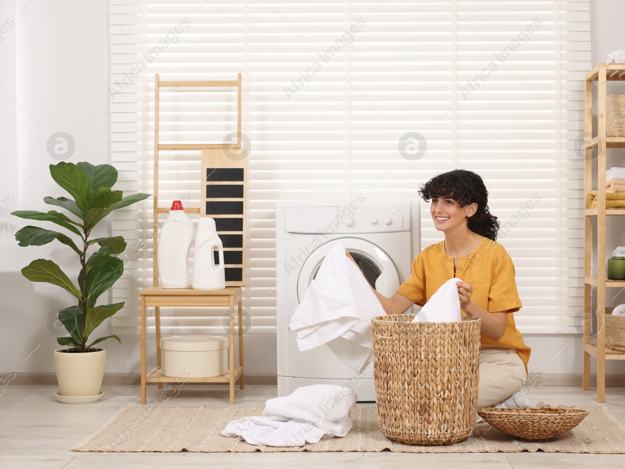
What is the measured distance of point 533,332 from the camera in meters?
3.01

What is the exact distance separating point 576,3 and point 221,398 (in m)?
2.65

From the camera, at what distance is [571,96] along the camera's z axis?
300 cm

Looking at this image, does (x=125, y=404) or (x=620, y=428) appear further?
(x=125, y=404)

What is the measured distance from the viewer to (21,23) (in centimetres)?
311

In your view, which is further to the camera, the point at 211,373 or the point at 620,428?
the point at 211,373

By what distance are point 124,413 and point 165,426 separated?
31cm

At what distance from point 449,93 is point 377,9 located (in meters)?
0.58

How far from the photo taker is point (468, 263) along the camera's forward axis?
2154 mm

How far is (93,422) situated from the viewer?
7.87ft

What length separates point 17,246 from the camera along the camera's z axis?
3.12 metres

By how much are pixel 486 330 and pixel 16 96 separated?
2632 mm

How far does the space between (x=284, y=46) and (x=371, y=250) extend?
123 centimetres

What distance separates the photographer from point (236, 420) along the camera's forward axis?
7.42 feet

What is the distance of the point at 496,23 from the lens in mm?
3041

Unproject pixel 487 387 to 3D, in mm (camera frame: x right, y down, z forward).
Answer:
(624, 543, 2083)

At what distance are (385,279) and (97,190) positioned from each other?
4.43ft

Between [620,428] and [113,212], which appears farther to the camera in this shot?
[113,212]

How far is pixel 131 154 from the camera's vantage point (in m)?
3.09

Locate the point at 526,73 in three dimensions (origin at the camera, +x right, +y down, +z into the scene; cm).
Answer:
(111, -84, 304)

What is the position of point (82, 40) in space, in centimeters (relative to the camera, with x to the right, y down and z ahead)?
(-120, -101, 311)
